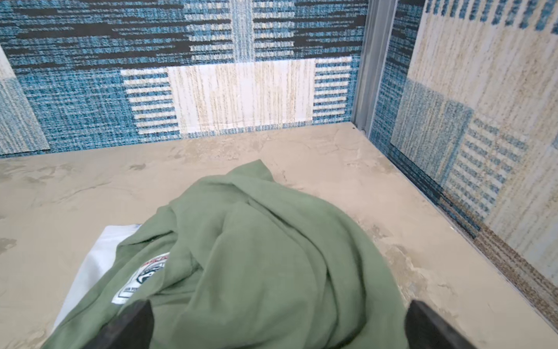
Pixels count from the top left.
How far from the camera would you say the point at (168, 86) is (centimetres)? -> Somewhere near 43.9 centimetres.
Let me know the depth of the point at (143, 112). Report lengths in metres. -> Roughly 0.450 metres from the viewpoint.
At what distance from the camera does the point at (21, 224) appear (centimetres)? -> Its depth is about 29.6 centimetres.
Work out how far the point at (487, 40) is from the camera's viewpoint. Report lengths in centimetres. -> The point at (487, 40) sits about 28.5 centimetres away.
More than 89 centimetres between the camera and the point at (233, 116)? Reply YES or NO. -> NO
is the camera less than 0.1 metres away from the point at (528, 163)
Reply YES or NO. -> NO
